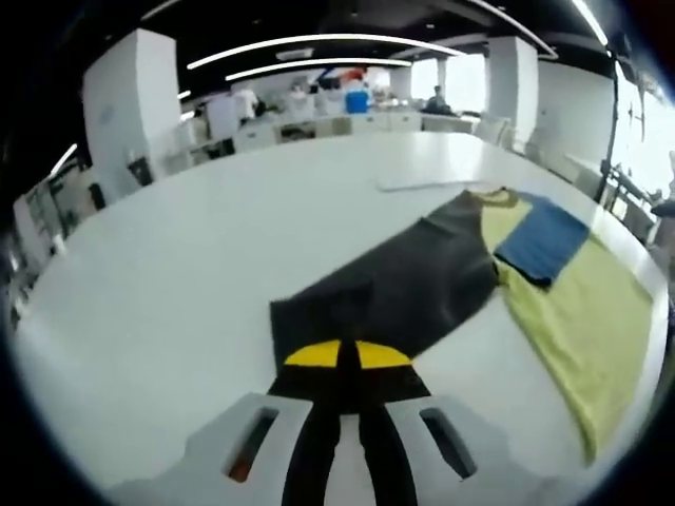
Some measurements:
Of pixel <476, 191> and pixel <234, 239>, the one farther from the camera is pixel <476, 191>.
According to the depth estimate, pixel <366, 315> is 17.7 cm from the camera.
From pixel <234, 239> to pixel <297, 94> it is 627.5 cm.
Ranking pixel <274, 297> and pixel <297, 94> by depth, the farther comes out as pixel <297, 94>.
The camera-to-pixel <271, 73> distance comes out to 448.6 cm.
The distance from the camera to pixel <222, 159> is 75.7 cm.
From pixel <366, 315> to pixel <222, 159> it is 88.2 cm.
